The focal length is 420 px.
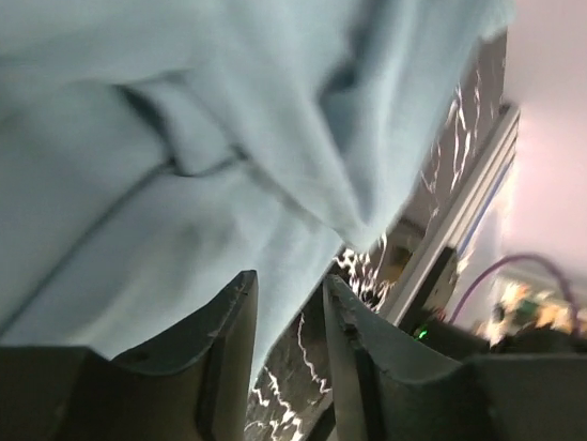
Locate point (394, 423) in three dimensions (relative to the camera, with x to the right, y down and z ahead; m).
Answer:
(0.015, 0.030, 0.060)

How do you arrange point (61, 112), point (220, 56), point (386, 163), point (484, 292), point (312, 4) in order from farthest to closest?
1. point (484, 292)
2. point (386, 163)
3. point (312, 4)
4. point (220, 56)
5. point (61, 112)

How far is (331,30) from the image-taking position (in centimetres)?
16.9

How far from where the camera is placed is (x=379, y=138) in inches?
6.70

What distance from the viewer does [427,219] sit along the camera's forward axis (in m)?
0.34

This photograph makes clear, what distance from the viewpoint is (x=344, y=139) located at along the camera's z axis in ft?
0.55

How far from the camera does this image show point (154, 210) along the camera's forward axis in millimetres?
135

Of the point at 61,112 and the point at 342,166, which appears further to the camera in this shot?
the point at 342,166

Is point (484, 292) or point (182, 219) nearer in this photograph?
point (182, 219)

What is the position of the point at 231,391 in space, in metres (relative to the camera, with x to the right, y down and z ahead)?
(-0.016, 0.045, 0.109)

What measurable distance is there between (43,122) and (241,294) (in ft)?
0.22

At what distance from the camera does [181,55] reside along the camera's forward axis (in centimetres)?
11.6

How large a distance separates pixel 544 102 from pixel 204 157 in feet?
1.56

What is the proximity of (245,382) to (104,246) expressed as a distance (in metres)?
0.06

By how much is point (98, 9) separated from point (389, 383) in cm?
10.0

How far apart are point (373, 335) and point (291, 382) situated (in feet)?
0.53

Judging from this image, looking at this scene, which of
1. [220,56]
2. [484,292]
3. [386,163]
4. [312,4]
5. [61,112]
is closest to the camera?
[61,112]

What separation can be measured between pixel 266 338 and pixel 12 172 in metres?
0.13

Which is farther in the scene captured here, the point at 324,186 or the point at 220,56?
the point at 324,186

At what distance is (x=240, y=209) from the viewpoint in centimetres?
16.6

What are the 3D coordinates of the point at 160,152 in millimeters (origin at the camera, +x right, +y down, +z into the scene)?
(-42, -21, 132)

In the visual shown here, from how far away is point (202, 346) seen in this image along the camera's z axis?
0.08 metres

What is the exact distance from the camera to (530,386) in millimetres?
33
